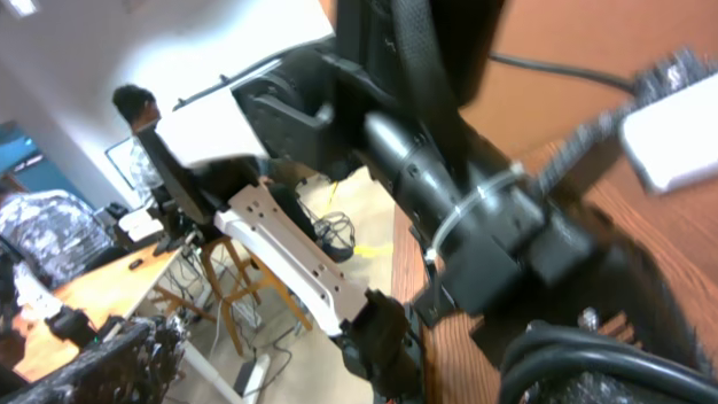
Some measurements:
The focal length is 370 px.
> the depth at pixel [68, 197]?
87.5 inches from the camera.
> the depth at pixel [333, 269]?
17.1 inches from the camera.
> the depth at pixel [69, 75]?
136.5 inches from the camera.
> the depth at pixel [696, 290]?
17.5 inches from the camera.
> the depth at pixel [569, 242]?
4.6 inches from the camera.
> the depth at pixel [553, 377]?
3.2 inches from the camera.
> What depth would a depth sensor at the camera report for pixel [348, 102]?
Its depth is about 8.0 inches.
